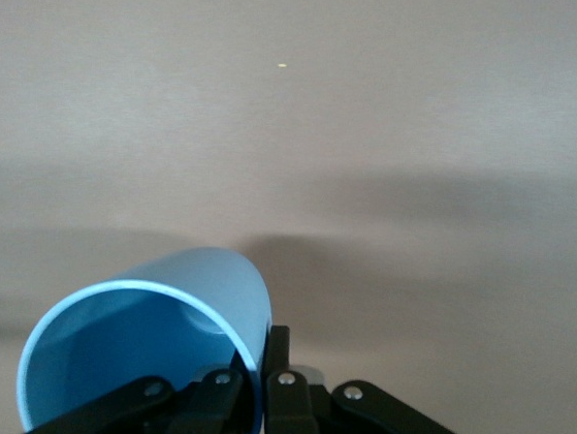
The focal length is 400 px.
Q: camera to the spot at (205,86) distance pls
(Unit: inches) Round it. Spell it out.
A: ten inches
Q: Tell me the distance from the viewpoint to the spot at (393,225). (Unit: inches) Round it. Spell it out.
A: ten inches
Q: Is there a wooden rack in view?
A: no
